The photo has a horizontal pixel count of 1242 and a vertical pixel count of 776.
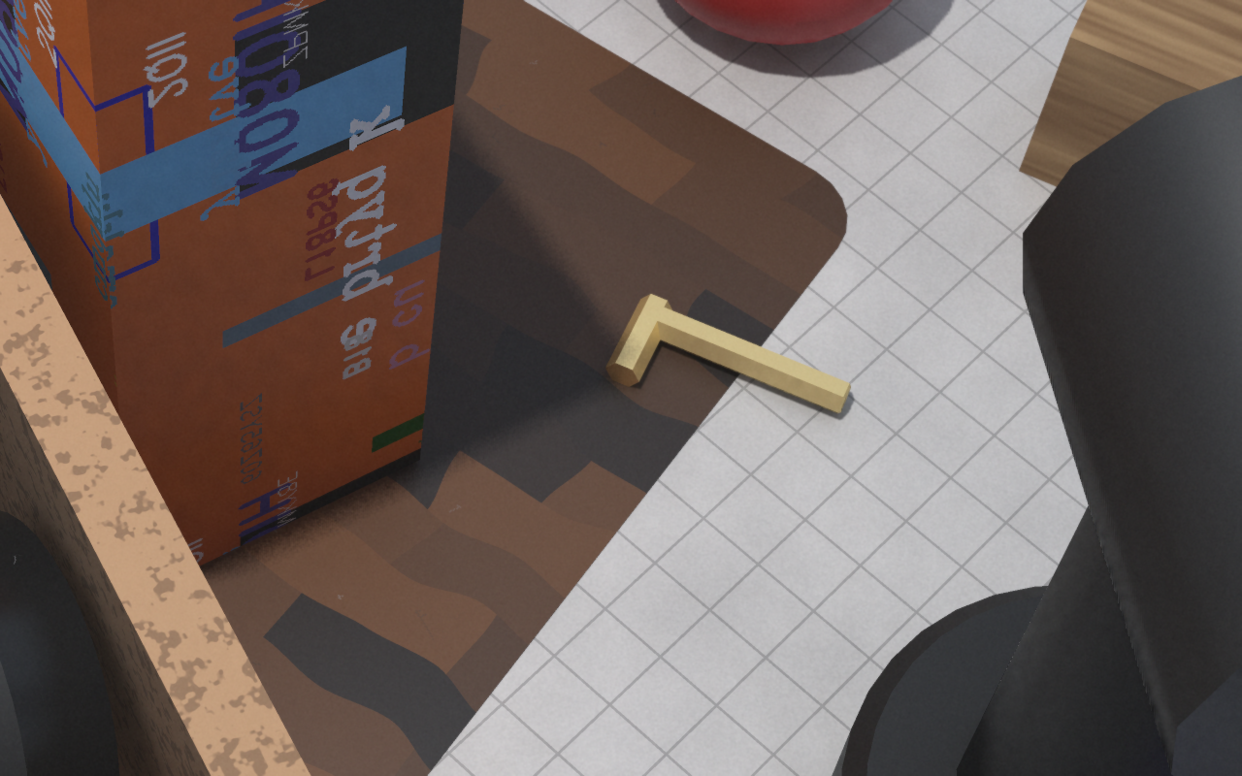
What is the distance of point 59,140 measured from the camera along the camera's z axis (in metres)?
0.445

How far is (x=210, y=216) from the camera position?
1.503 feet

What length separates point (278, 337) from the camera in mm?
501

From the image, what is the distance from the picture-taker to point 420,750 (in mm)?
539

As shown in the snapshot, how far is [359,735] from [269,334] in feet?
0.286

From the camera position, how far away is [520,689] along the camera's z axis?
548 mm

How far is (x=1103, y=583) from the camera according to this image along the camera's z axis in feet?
1.377

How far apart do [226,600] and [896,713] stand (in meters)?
0.134

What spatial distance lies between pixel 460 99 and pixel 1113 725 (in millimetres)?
248

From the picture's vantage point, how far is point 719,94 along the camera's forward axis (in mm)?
633

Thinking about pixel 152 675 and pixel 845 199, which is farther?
pixel 845 199

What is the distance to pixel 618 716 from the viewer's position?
54.7 cm

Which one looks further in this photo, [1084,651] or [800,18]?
[800,18]

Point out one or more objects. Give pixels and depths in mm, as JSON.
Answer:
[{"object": "hex key", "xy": [717, 350], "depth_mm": 588}]

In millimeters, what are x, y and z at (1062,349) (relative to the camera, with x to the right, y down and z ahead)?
(63, -5, 401)

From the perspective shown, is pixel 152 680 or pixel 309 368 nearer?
pixel 152 680

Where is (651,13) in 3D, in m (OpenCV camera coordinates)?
(0.007, -0.086, 0.643)

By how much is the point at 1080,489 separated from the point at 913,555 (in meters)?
0.041
